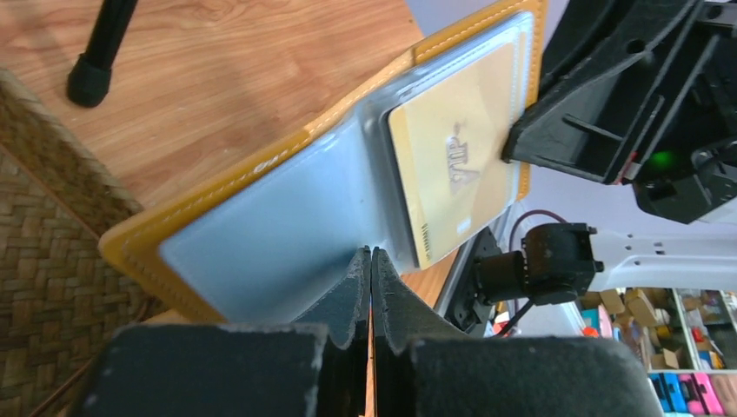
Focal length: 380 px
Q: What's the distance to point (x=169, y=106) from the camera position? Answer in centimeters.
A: 25.6 cm
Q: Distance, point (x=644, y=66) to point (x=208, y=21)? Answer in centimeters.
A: 30.3 cm
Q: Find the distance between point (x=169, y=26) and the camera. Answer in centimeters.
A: 27.1 cm
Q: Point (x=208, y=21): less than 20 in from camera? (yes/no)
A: Yes
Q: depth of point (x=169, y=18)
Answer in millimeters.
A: 273 mm
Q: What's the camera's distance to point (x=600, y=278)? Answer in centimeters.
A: 41.7 cm
